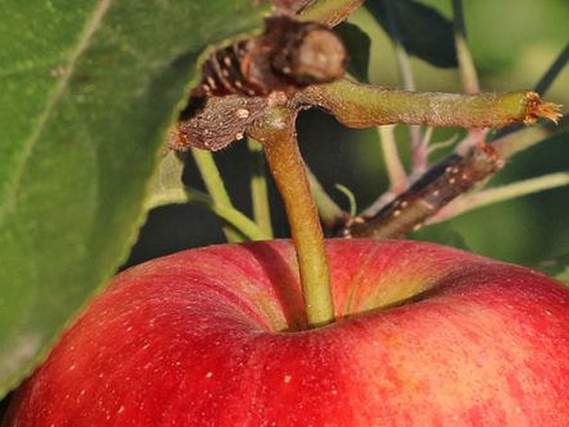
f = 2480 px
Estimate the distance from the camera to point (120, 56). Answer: 9.4 inches
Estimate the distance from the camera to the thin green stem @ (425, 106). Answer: 10.4 inches
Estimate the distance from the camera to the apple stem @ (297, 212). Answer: 11.3 inches
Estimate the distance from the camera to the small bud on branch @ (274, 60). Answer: 9.9 inches
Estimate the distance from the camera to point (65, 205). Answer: 8.9 inches
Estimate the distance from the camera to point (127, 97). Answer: 9.2 inches
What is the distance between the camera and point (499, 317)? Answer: 11.3 inches
